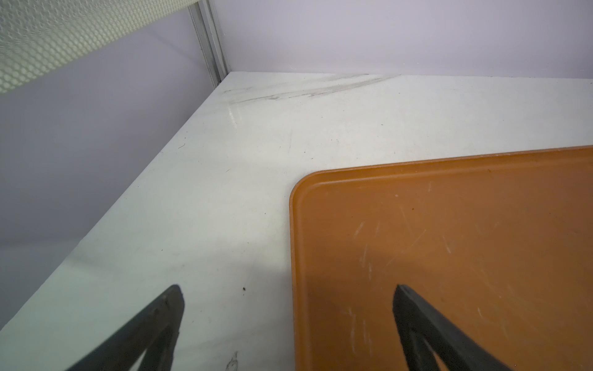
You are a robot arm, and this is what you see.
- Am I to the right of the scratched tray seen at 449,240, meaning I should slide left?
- no
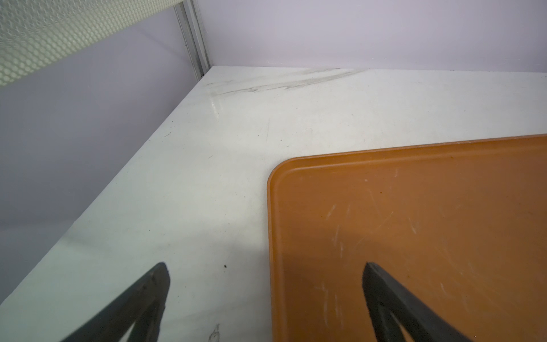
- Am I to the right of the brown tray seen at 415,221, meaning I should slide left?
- no
